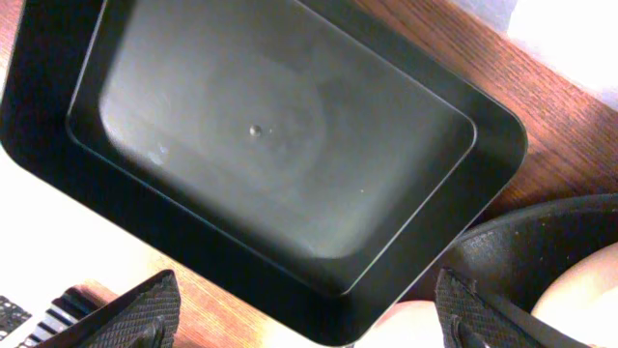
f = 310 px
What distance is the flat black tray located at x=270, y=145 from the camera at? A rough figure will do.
9 inches
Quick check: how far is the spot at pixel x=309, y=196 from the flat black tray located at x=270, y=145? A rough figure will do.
2 inches
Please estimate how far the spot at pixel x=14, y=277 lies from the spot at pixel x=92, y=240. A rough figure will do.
4 inches
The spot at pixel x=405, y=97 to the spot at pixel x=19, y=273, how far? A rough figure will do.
15 inches
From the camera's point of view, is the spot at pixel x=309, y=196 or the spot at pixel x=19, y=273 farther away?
the spot at pixel x=19, y=273
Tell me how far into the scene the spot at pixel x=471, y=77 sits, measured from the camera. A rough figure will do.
8 inches
